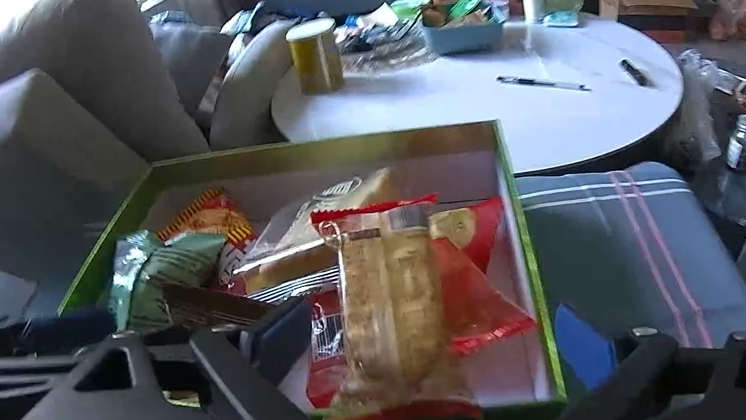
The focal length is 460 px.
Q: the blue tray vs the blue striped cushion, which is further away
Answer in a sentence.
A: That's the blue tray.
Q: the green bag vs the yellow can, which is further away
Answer in a sentence.
A: That's the yellow can.
Q: Depth of the pen from the viewer? Tell me briefly.
A: 678 millimeters from the camera.
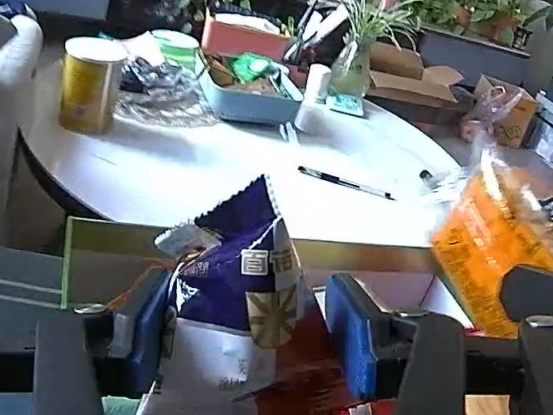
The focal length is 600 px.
Q: the yellow can vs the purple bag, which is further away
Answer in a sentence.
A: That's the yellow can.
